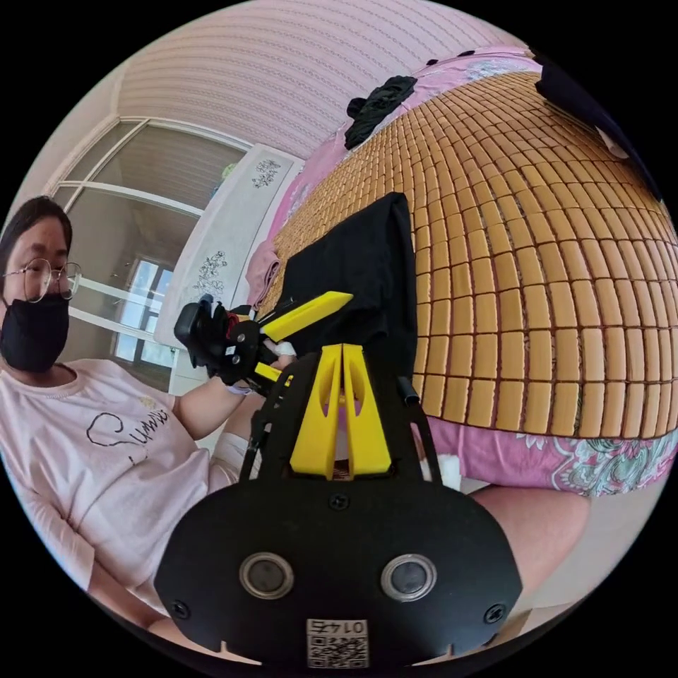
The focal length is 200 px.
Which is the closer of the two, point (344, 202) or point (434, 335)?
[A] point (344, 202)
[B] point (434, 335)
[B] point (434, 335)

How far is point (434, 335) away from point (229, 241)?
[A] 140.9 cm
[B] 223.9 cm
[A] 140.9 cm

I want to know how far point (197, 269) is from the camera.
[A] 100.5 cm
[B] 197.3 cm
[A] 100.5 cm

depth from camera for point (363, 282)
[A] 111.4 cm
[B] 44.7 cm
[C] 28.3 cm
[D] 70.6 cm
[C] 28.3 cm

